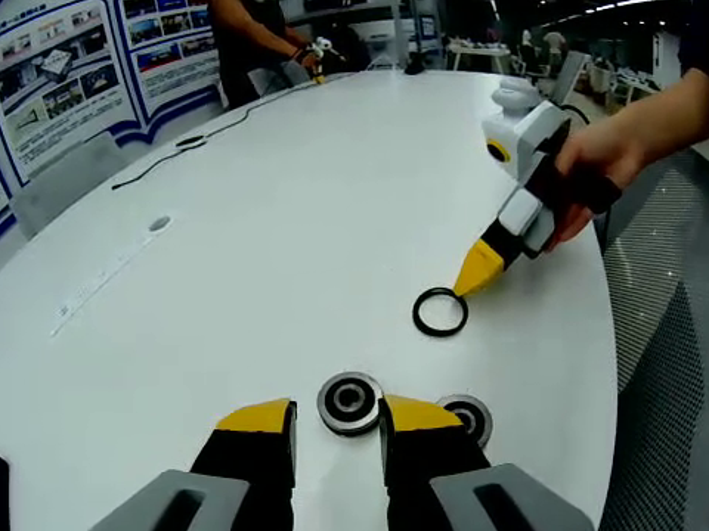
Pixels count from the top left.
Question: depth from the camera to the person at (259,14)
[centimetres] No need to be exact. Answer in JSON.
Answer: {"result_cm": 107}

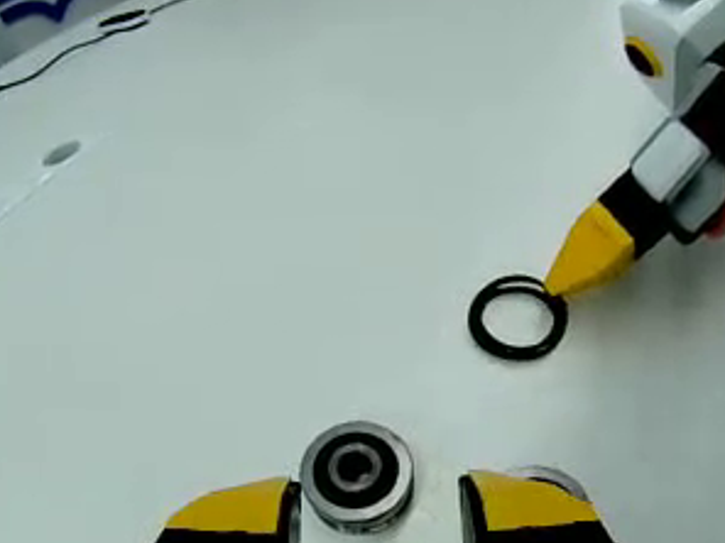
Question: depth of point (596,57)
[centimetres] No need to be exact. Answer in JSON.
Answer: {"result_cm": 46}

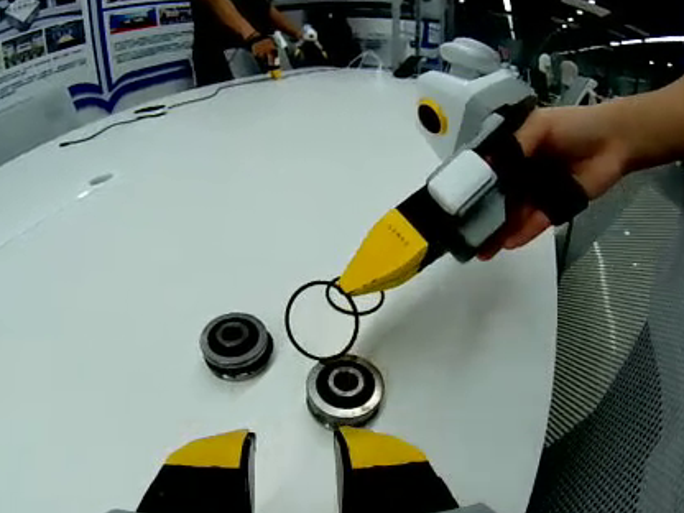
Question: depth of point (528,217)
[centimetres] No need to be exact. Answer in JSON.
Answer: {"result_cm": 20}

